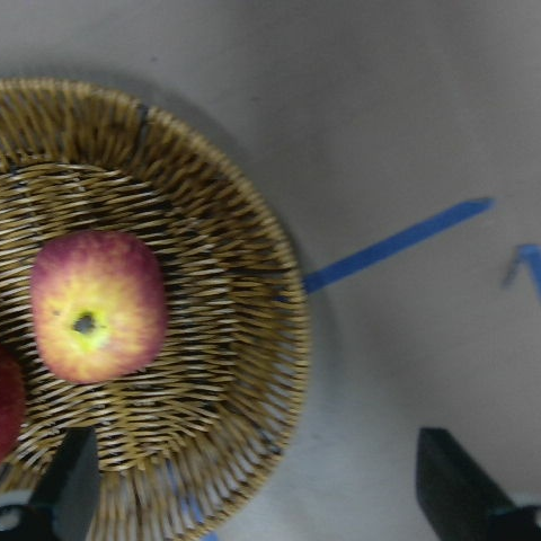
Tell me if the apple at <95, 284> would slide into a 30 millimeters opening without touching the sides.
Nope.
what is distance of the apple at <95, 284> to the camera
Around 0.218 meters.
